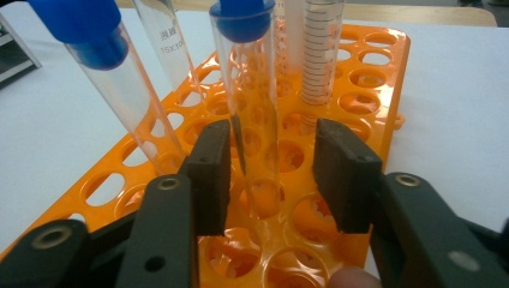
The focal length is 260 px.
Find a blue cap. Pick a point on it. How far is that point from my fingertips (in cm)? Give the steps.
Where the fingertips would meet: at (274, 159), depth ≈ 11.2 cm
Blue cap: at (243, 16), depth ≈ 5.1 cm
Ahead = object depth - fingertip depth = 5.1 - 11.2 = -6.1 cm
Right of the fingertips ≈ -1.1 cm
Down from the fingertips ≈ -3.1 cm
Total distance = √(ahead² + right² + down²) = √((-6.1)² + (-1.1)² + (-3.1)²) = 6.9 cm
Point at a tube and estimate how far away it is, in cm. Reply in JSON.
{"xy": [83, 24], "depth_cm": 5.4}
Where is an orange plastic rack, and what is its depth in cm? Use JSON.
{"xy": [285, 250], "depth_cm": 8.7}
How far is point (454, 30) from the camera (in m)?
0.259
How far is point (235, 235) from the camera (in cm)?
9.3
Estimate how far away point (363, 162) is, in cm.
6.9
